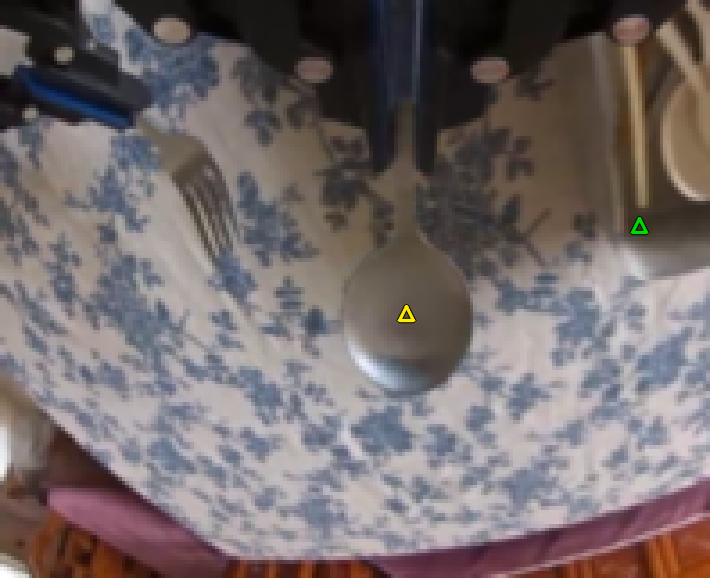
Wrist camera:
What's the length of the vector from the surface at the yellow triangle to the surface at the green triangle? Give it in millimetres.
153 mm
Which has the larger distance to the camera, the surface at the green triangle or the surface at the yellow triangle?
the surface at the green triangle
